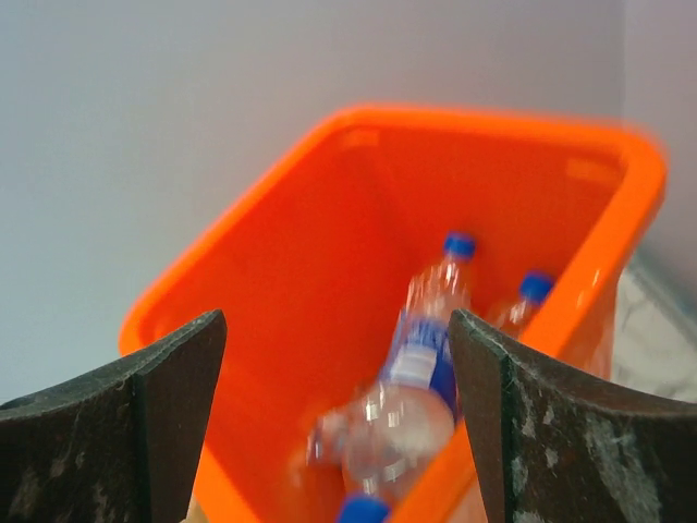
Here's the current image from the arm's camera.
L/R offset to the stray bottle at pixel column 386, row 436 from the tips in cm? right by 2.4
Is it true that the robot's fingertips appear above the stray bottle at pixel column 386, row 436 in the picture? yes
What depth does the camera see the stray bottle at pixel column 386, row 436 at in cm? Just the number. 22.9
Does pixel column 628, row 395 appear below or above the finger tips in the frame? below
